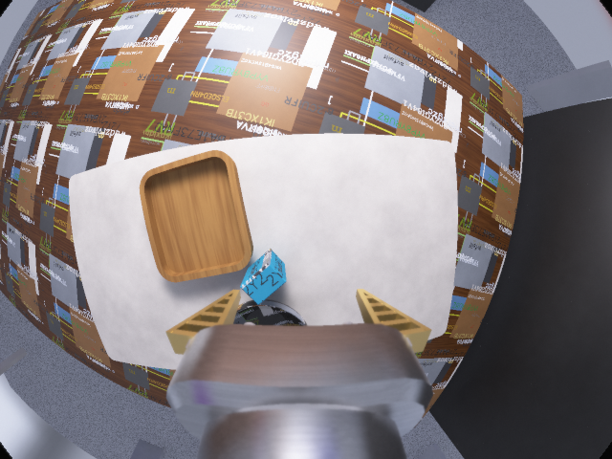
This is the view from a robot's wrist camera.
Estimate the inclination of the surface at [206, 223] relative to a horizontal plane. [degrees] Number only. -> 0
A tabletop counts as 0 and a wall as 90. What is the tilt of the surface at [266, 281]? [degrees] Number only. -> 0
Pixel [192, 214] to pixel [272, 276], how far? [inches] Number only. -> 4.8
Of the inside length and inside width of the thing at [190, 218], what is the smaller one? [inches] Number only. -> 4.2
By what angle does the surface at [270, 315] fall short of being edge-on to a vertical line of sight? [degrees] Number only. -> 89
